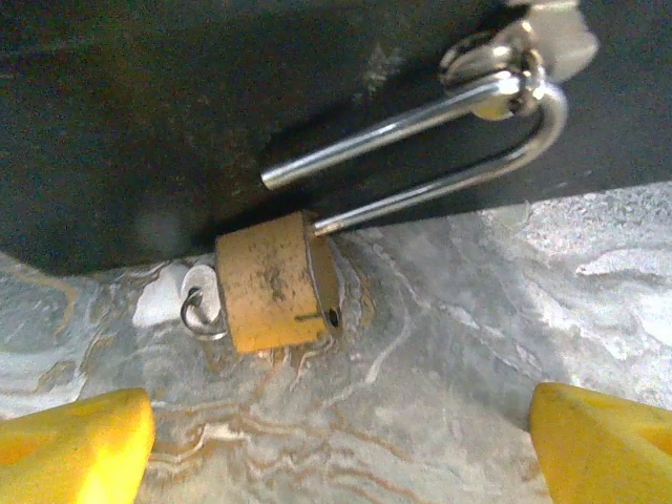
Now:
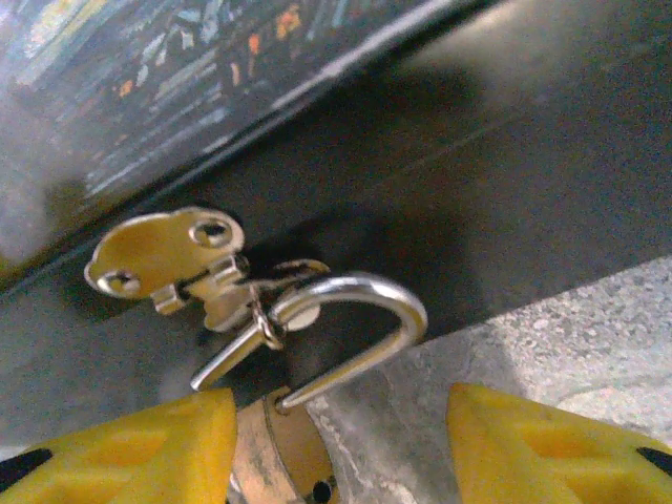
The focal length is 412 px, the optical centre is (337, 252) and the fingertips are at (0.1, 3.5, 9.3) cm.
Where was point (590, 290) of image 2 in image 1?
[624, 189]
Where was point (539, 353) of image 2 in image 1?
[587, 217]
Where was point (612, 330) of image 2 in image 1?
[643, 209]
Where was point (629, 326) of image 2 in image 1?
[655, 208]
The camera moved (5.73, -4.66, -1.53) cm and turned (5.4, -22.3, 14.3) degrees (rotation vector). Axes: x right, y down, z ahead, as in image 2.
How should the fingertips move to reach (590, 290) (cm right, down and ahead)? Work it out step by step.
Match in image 1: (624, 189)
Lens distortion: small
With the camera's turn undone = (624, 189) rotated by (-5.4, 22.3, -14.3) degrees = (920, 82)
Parallax in x = 920 - 590 = 330 px
Pixels from centre = 920 - 337 = 583 px
Depth = (focal length · move right - pixels from centre · move ahead) / parallax = (412 · 5.73 - 583 · (-1.53)) / 330 = (2360.76 - (-891.99)) / 330 = 3252.75 / 330 = 9.9 cm
Right of the camera = (x - centre x) · depth / focal length = (590 - 337) · 9.9 / 412 = 6.1 cm
Down from the camera = (y - centre y) · depth / focal length = (290 - 252) · 9.9 / 412 = 0.9 cm
From the fingertips = (right, down, depth) - fingertips = (6.1, 0.9, 9.9) - (0.1, 3.5, 9.3) = (6.0, -2.6, 0.6) cm
Would the fingertips close on that exact spot? no
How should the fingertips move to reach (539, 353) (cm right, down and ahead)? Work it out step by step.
Match in image 1: (587, 217)
Lens distortion: small
With the camera's turn undone = (587, 217) rotated by (-5.4, 22.3, -14.3) degrees = (864, 139)
Parallax in x = 864 - 539 = 325 px
Pixels from centre = 864 - 337 = 527 px
Depth = (focal length · move right - pixels from centre · move ahead) / parallax = (412 · 5.73 - 527 · (-1.53)) / 325 = (2360.76 - (-806.31)) / 325 = 3167.07 / 325 = 9.7 cm
Right of the camera = (x - centre x) · depth / focal length = (539 - 337) · 9.7 / 412 = 4.8 cm
Down from the camera = (y - centre y) · depth / focal length = (353 - 252) · 9.7 / 412 = 2.4 cm
From the fingertips = (right, down, depth) - fingertips = (4.8, 2.4, 9.7) - (0.1, 3.5, 9.3) = (4.7, -1.1, 0.4) cm
Would the fingertips close on that exact spot? maybe
